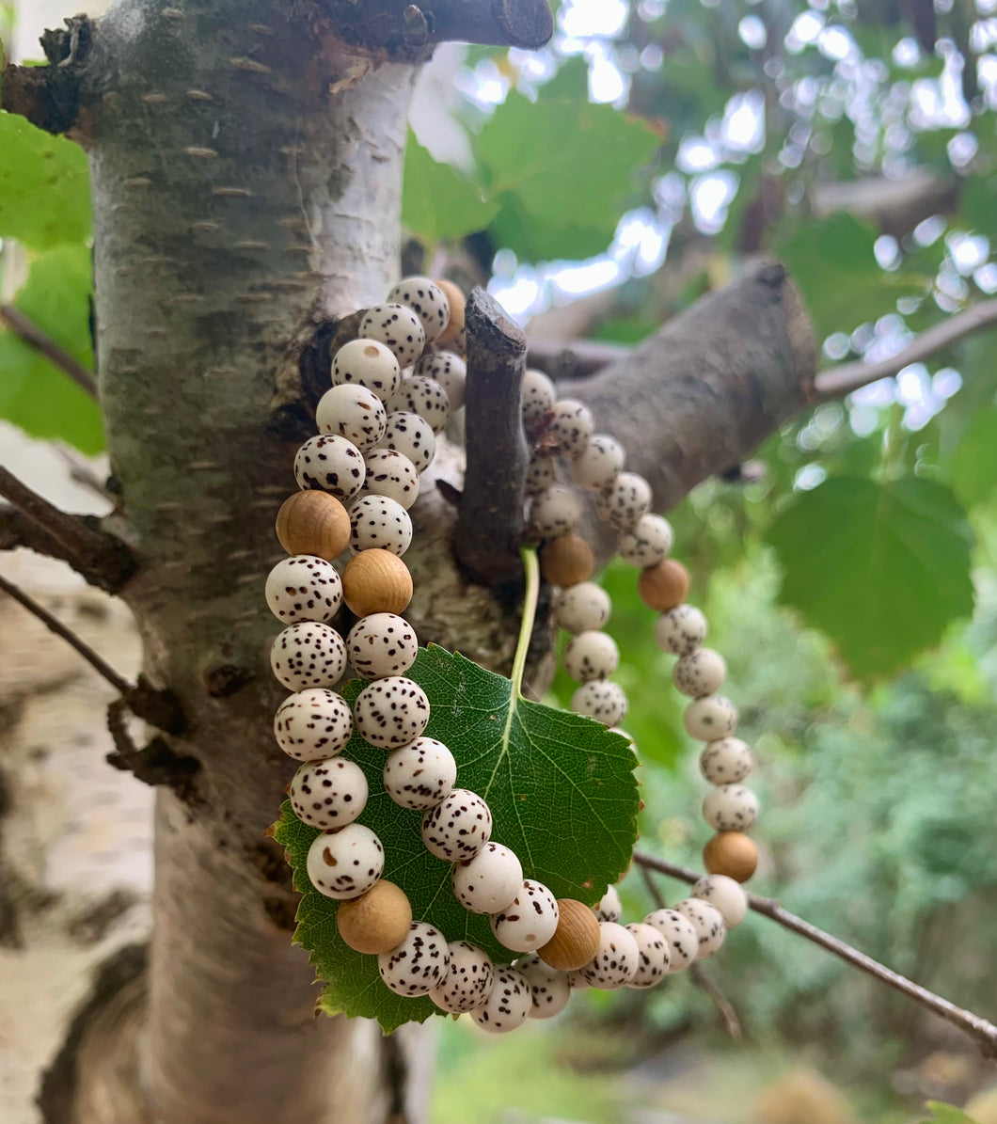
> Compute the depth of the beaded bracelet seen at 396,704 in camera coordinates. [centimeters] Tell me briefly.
About 12.3 centimetres.
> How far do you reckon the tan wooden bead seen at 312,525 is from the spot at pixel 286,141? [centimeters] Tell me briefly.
About 5.1 centimetres, straight-line.
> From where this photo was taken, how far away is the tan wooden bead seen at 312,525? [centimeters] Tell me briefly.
12.4 centimetres.
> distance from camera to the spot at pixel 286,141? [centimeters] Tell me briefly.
14.3 centimetres.
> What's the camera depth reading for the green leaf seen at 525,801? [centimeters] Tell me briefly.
13.5 centimetres.
